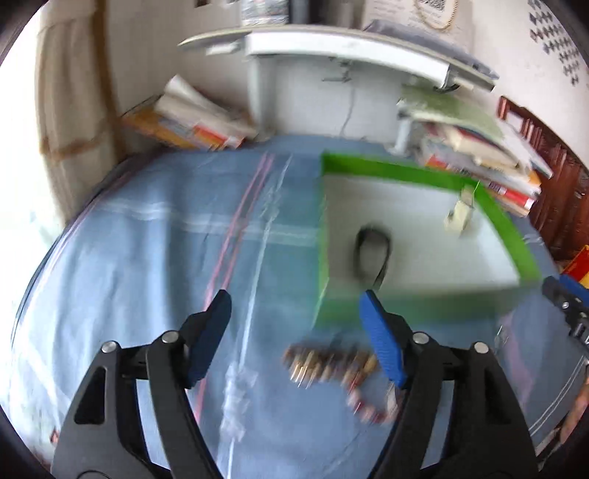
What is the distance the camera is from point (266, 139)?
49.7 cm

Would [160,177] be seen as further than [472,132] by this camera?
Yes

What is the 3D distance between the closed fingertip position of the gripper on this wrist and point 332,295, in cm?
3.1

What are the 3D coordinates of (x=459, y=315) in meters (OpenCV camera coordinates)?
(0.166, 0.082, 0.172)

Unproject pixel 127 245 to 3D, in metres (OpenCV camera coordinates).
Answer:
(-0.231, 0.016, 0.252)

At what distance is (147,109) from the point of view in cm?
37.7

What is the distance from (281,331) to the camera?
19.2cm

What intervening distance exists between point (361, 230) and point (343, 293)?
126 mm

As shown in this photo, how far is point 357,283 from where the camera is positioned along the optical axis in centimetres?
22.5

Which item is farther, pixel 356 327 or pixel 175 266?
pixel 175 266

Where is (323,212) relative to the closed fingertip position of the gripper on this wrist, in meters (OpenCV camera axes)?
(0.025, -0.054, 0.065)

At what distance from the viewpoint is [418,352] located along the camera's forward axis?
62mm

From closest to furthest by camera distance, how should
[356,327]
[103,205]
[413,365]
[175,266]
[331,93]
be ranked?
1. [413,365]
2. [356,327]
3. [175,266]
4. [103,205]
5. [331,93]

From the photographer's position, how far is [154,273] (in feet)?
0.73

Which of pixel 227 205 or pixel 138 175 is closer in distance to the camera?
pixel 227 205

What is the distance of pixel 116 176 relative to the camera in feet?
1.20

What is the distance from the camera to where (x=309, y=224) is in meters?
0.29

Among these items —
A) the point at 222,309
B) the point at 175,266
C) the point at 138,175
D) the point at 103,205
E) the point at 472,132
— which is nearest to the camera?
the point at 222,309

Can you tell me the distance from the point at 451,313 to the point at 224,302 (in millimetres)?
198

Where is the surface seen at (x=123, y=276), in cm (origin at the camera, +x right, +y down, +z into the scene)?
(-21.1, 5.3, 21.8)

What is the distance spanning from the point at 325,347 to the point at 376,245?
13.8cm

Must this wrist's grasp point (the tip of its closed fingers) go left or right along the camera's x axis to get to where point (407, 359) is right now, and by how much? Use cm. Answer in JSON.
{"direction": "right", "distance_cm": 4.0}

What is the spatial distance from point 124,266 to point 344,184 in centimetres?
32.0

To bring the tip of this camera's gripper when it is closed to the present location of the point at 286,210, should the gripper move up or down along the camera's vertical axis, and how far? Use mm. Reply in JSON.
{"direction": "up", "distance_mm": 67}

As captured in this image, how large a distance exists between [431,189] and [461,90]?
39.1cm

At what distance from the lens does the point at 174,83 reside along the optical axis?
301 mm

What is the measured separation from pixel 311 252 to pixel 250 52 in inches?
9.93
